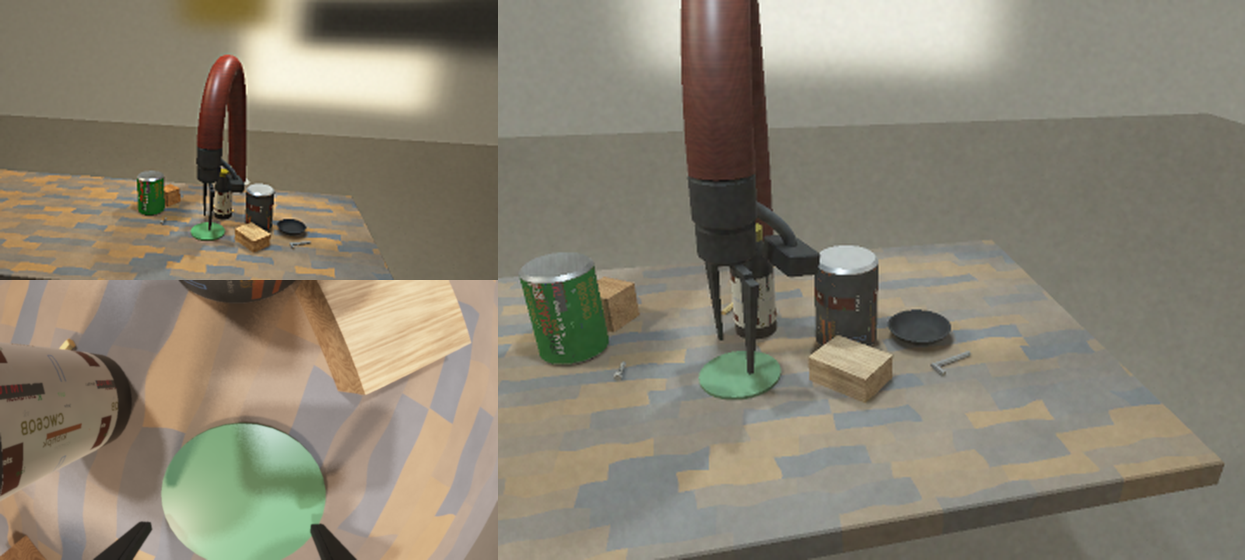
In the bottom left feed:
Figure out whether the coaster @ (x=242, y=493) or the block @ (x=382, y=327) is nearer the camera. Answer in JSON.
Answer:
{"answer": "block"}
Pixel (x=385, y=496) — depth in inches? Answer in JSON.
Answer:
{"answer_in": 5.0}
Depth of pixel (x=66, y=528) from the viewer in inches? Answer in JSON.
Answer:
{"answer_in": 5.1}
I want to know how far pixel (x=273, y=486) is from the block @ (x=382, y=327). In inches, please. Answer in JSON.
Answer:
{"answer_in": 3.5}
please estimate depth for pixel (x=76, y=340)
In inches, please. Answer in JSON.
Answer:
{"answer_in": 4.3}
